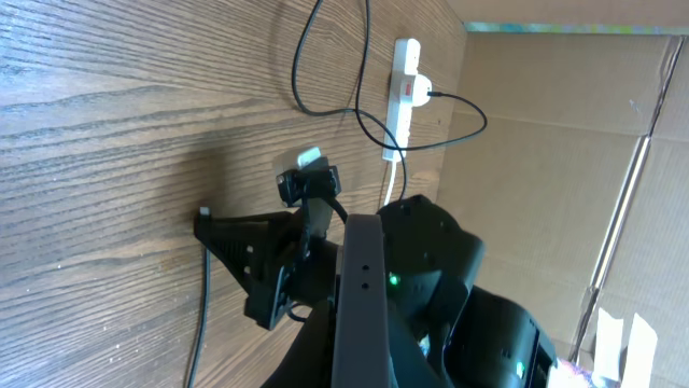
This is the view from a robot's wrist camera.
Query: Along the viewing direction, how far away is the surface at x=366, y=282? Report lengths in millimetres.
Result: ~85 mm
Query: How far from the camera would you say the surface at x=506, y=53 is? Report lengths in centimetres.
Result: ~88.3 cm
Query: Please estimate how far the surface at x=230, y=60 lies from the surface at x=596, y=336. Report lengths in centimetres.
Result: ~104.1 cm
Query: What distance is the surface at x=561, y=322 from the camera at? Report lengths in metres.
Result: ~0.908 m
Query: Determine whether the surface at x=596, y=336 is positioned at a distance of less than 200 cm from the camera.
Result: Yep
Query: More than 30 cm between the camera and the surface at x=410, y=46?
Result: Yep
